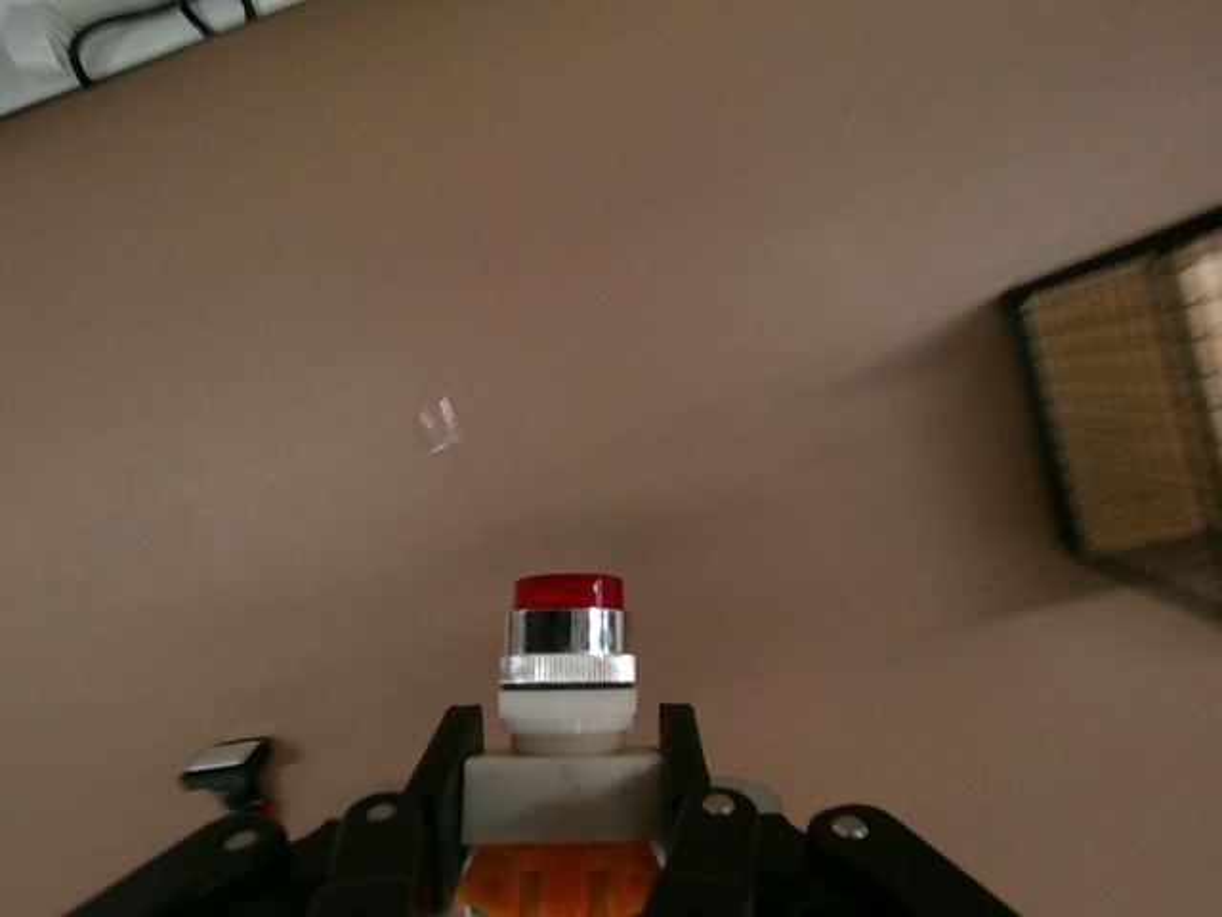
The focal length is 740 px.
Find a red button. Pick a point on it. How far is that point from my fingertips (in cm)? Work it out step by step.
Where the fingertips would meet: at (570, 746), depth ~ 16.4 cm
Red button: at (554, 591), depth ~ 15.6 cm
Forward = object depth - fingertip depth = 15.6 - 16.4 = -0.8 cm
Right of the fingertips ~ -0.3 cm
Down from the fingertips ~ -3.6 cm
Straight-line distance = sqrt(forward**2 + right**2 + down**2) = sqrt((-0.8)**2 + (-0.3)**2 + (-3.6)**2) = 3.7 cm
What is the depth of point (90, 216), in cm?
49.9
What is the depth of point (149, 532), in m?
0.517
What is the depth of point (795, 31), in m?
0.421
